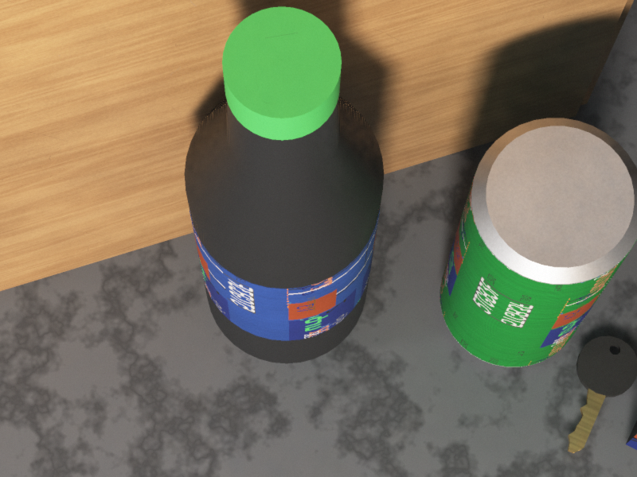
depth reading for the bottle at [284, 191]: 50.6cm
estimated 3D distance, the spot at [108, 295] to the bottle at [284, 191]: 18.7cm
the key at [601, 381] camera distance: 66.7cm
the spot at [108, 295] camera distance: 67.7cm
